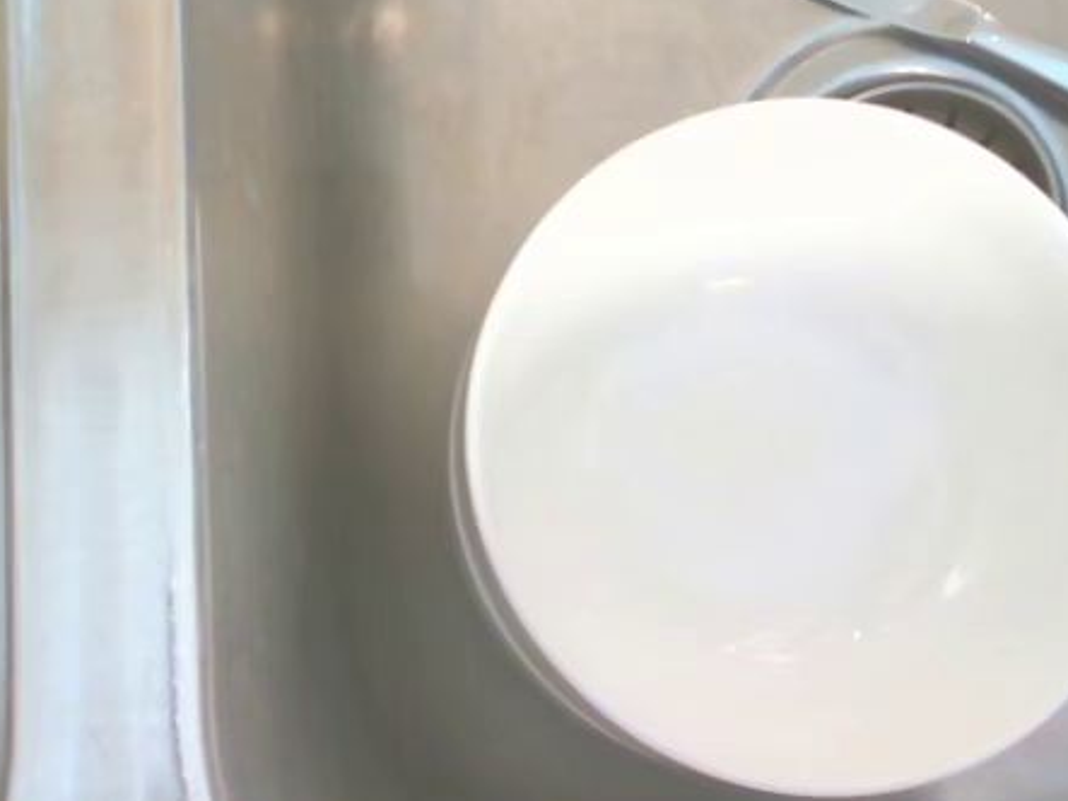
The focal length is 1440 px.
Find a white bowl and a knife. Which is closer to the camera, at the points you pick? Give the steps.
White bowl: pixel (811, 442), depth ≈ 33.6 cm
Knife: pixel (910, 8), depth ≈ 43.6 cm
Depths: 33.6 < 43.6
Closer to the camera: white bowl
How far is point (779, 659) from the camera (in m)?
0.330
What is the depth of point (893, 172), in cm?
32.7
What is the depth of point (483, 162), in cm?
43.2
